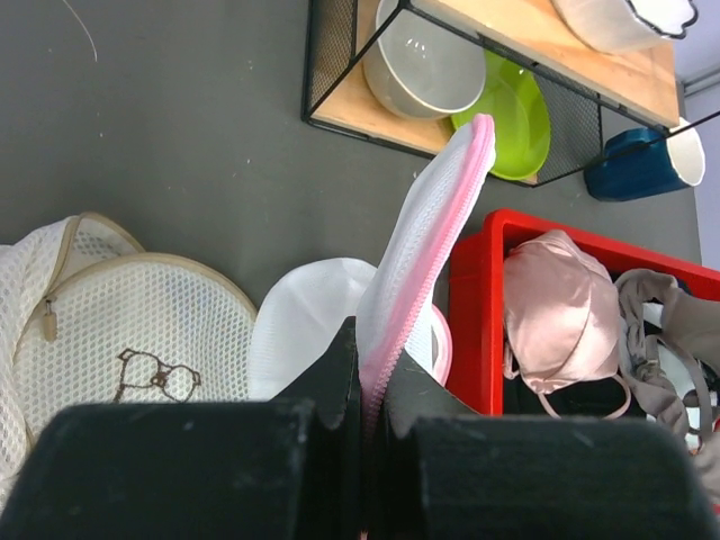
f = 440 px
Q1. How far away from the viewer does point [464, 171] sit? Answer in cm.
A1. 11.0 cm

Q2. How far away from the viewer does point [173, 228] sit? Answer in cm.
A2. 32.7 cm

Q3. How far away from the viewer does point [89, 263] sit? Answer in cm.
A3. 27.9 cm

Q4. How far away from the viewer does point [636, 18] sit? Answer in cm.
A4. 28.8 cm

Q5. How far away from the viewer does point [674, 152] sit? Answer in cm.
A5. 49.3 cm

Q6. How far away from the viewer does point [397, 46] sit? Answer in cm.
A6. 40.3 cm

